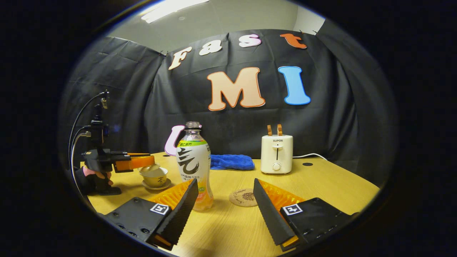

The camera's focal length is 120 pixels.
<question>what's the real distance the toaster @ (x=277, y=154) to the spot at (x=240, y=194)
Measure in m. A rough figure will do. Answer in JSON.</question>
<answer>{"result_m": 0.22}</answer>
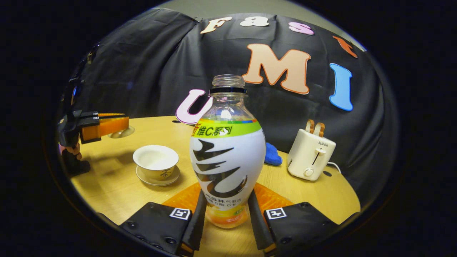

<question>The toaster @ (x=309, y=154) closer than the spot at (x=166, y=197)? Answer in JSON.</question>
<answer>{"result": false}</answer>
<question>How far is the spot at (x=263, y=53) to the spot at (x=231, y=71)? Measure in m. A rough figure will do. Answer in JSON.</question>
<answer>{"result_m": 0.24}</answer>
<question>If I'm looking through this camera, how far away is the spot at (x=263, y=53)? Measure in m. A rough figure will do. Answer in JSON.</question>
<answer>{"result_m": 0.51}</answer>
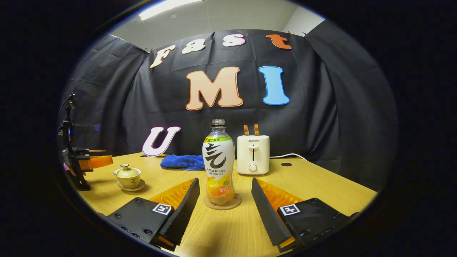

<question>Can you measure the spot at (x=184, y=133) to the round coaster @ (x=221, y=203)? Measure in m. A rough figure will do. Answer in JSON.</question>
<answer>{"result_m": 0.63}</answer>
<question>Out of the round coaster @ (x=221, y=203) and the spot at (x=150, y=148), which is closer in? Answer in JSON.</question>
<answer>{"result": "round coaster @ (x=221, y=203)"}</answer>
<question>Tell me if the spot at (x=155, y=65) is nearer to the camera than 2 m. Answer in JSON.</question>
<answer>{"result": true}</answer>
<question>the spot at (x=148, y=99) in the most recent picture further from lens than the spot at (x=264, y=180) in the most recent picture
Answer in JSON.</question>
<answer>{"result": true}</answer>
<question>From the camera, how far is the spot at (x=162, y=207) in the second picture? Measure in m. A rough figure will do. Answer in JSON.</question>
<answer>{"result_m": 0.06}</answer>
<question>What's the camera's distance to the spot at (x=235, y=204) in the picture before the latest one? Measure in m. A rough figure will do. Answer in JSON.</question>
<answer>{"result_m": 0.08}</answer>
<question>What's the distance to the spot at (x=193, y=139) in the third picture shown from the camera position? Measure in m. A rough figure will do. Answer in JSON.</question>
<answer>{"result_m": 0.73}</answer>
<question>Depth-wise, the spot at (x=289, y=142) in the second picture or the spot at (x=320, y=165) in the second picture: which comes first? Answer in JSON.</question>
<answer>{"result": "spot at (x=320, y=165) in the second picture"}</answer>
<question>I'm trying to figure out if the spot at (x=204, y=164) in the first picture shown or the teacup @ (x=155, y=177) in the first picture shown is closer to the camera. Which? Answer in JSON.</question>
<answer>{"result": "spot at (x=204, y=164) in the first picture shown"}</answer>
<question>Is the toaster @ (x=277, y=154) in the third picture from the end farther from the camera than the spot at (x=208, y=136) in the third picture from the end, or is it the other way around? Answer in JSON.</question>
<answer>{"result": "spot at (x=208, y=136) in the third picture from the end"}</answer>
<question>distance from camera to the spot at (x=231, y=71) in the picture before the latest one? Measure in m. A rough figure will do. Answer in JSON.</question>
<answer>{"result_m": 0.61}</answer>
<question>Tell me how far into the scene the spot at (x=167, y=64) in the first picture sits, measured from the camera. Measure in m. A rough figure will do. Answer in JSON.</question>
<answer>{"result_m": 0.97}</answer>
